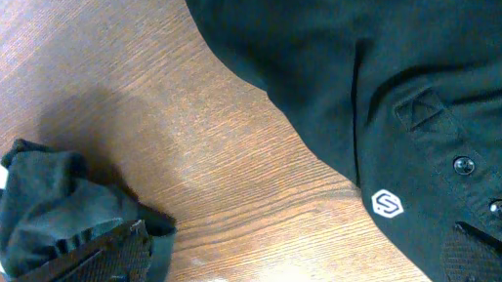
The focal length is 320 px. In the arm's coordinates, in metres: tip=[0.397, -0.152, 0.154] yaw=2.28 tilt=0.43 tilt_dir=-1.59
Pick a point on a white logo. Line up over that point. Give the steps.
White logo: at (387, 203)
Going straight down, the gripper lands at: (359, 145)
Offset right in the picture ~ 0.020 m
Offset up in the picture ~ -0.044 m
Picture right, in the arm's axes = (cos(yaw), sin(yaw)) = (cos(2.28), sin(2.28)) = (-0.651, 0.759)
Picture up, in the arm's axes = (-sin(yaw), cos(yaw)) = (-0.759, -0.651)
Move = offset right * picture right + offset up * picture up = 0.020 * (-0.651, 0.759) + (-0.044) * (-0.759, -0.651) = (0.020, 0.044) m
Goal = tip + move = (0.397, -0.152) + (0.020, 0.044) = (0.417, -0.108) m
Length of the move = sqrt(0.020**2 + 0.044**2) = 0.048 m
Lined up to begin with (within 0.02 m)? 0.048 >= 0.02, so no
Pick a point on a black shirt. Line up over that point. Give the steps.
Black shirt: at (423, 52)
Going straight down, the gripper lands at: (359, 145)
Offset right in the picture ~ 0.038 m
Offset up in the picture ~ 0.062 m
Picture right, in the arm's axes = (cos(yaw), sin(yaw)) = (cos(2.28), sin(2.28)) = (-0.651, 0.759)
Picture up, in the arm's axes = (-sin(yaw), cos(yaw)) = (-0.759, -0.651)
Move = offset right * picture right + offset up * picture up = 0.038 * (-0.651, 0.759) + 0.062 * (-0.759, -0.651) = (-0.072, -0.012) m
Goal = tip + move = (0.397, -0.152) + (-0.072, -0.012) = (0.325, -0.164) m
Length of the move = sqrt((-0.072)**2 + (-0.012)**2) = 0.073 m
Lined up to begin with (within 0.02 m)? 0.073 >= 0.02, so no
